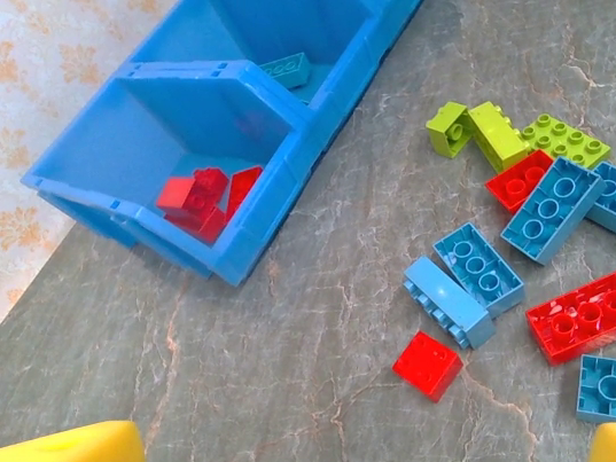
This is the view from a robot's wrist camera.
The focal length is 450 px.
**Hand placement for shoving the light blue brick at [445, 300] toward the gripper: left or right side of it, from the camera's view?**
right

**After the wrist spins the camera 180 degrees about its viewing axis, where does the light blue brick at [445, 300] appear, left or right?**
left

